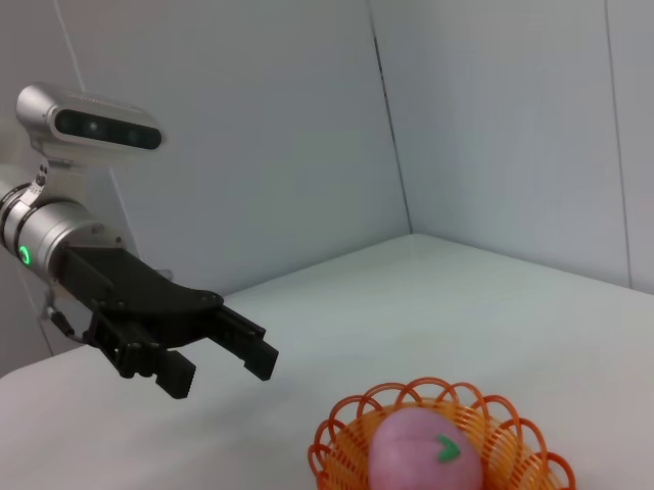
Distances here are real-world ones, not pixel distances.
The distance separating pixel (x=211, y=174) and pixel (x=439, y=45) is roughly 35 cm.
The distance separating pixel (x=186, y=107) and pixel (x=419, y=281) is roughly 39 cm.
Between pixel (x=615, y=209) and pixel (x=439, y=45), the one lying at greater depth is pixel (x=439, y=45).
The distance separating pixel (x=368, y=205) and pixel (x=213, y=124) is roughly 27 cm.
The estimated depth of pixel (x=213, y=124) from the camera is 86 cm.
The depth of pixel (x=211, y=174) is 87 cm.
